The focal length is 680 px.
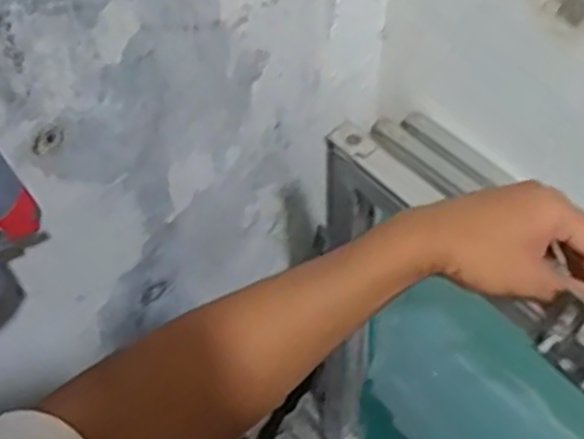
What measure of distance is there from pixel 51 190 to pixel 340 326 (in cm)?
32.7

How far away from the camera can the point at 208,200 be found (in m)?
0.792

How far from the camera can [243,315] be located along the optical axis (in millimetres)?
404

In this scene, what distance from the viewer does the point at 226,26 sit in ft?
2.072

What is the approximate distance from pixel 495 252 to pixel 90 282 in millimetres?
460

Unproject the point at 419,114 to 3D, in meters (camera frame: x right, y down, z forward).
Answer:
(0.160, -0.133, 0.849)

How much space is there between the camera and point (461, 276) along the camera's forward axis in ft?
1.400

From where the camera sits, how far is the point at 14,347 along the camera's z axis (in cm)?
70.8

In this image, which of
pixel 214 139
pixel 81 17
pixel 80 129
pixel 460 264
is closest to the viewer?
pixel 460 264

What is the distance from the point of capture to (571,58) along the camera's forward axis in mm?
624

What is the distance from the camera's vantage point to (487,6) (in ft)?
2.189

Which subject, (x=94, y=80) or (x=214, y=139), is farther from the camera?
(x=214, y=139)

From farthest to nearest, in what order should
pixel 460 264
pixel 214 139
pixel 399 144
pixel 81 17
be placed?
pixel 399 144, pixel 214 139, pixel 81 17, pixel 460 264

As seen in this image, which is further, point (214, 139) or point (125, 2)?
point (214, 139)

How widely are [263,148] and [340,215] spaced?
0.232 meters

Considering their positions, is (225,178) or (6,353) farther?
(225,178)

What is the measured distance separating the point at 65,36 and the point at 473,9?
1.344 ft

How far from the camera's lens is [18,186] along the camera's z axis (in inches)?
21.17

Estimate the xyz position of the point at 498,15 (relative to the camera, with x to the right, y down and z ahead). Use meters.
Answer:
(0.204, -0.203, 0.663)

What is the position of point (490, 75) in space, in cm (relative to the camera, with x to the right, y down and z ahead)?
(21.3, -15.5, 72.4)

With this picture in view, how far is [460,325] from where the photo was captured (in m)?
0.603

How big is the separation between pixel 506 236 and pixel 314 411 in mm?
743

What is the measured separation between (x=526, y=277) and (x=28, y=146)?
402 mm
